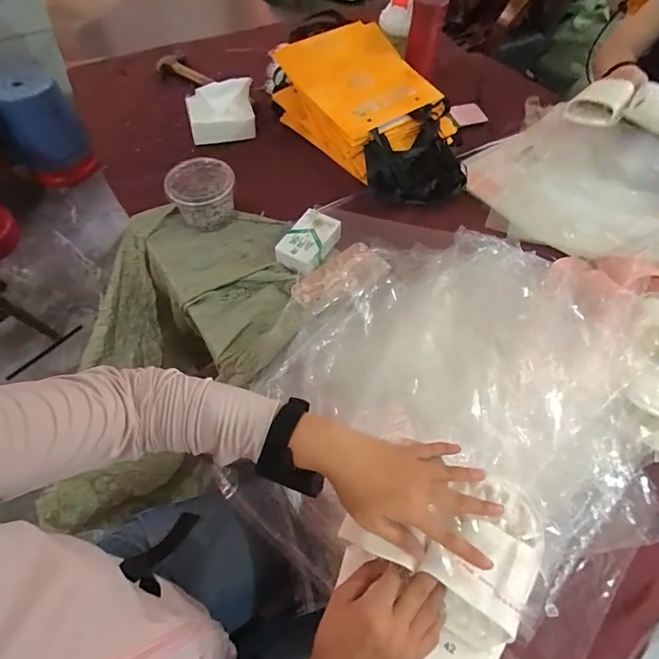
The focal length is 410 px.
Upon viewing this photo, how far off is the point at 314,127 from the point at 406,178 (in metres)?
0.22

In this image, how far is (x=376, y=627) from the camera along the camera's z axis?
338 millimetres

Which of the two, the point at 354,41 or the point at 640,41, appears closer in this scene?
the point at 354,41

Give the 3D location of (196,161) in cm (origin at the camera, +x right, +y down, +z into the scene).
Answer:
(-22.3, -28.2, 68.8)

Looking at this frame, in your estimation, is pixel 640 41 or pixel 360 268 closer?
pixel 360 268

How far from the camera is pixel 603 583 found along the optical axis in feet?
1.51

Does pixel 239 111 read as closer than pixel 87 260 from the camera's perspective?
Yes

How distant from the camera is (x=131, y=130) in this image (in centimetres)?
86.1

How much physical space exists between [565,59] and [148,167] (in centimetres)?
173.7

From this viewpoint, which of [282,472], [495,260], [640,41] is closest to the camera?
[282,472]

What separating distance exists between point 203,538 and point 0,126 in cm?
158.2

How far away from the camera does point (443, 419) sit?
19.52 inches

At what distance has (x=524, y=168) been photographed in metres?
0.74

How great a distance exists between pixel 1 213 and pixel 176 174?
1.11 metres

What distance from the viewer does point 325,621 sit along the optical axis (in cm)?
36.3

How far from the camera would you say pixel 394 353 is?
0.55m

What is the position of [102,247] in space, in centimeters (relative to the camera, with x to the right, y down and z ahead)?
(-81.5, -29.5, 147.3)

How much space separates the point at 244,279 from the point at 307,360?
18.2 cm

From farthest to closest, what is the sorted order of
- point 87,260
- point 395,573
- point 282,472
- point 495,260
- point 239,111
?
point 87,260
point 239,111
point 495,260
point 282,472
point 395,573

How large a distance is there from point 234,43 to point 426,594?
3.911 feet

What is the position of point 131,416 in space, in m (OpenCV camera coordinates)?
(-0.172, 0.076, 0.357)

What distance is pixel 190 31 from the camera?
1.34 meters

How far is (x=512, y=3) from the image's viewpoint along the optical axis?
1393 mm
